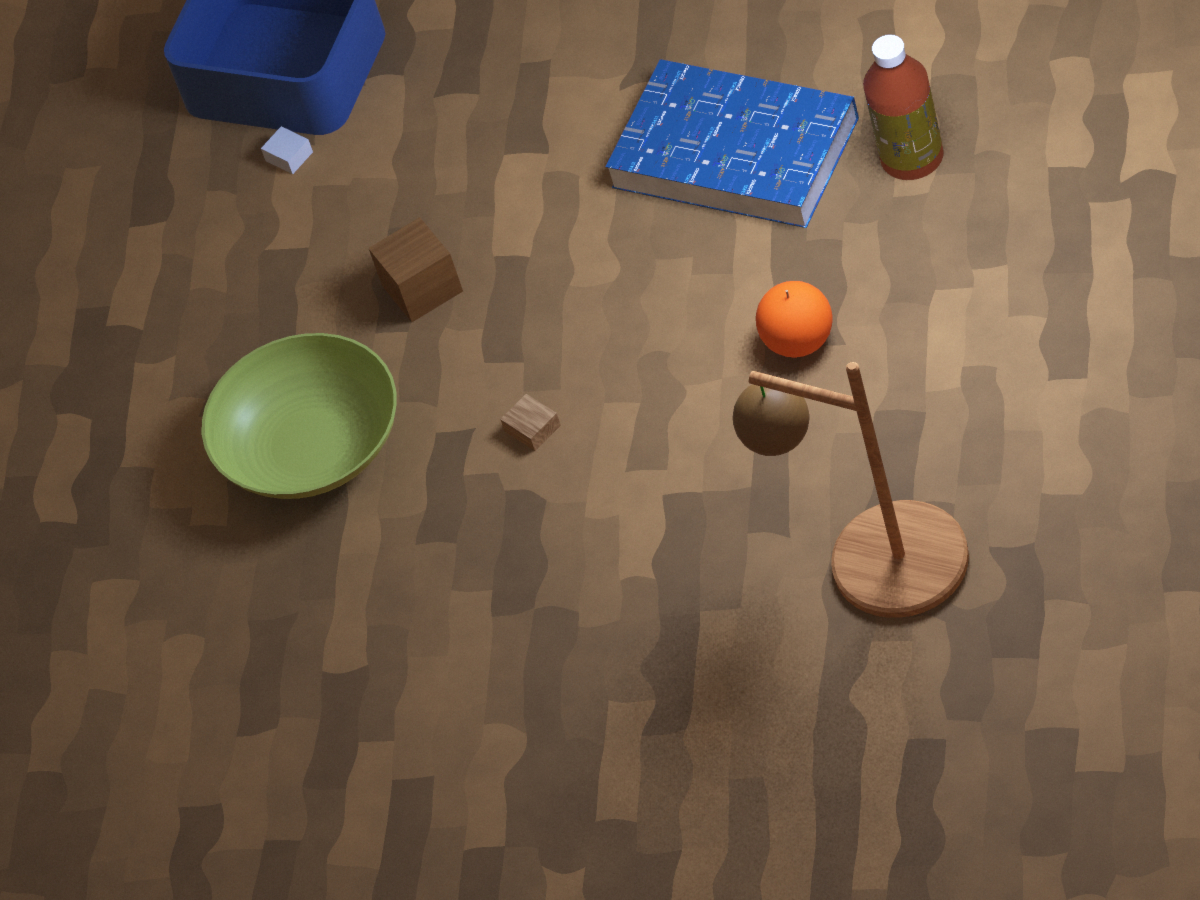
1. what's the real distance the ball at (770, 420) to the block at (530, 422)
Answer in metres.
0.37 metres
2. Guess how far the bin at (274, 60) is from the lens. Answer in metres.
4.95 metres
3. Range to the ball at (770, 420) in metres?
4.28 metres
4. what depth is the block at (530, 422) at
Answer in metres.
4.59 metres
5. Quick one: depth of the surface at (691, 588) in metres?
4.46 metres
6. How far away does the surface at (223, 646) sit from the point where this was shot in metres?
4.52 metres
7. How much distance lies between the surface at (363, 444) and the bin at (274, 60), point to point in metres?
0.52 metres
